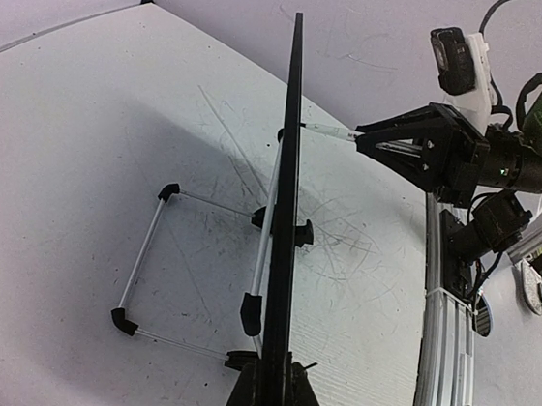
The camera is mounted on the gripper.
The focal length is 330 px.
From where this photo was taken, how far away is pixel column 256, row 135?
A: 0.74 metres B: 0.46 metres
B
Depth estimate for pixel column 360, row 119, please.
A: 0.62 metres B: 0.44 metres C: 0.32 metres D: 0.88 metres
A
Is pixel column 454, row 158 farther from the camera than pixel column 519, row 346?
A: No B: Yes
A
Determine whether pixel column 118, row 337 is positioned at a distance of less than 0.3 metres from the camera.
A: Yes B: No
A
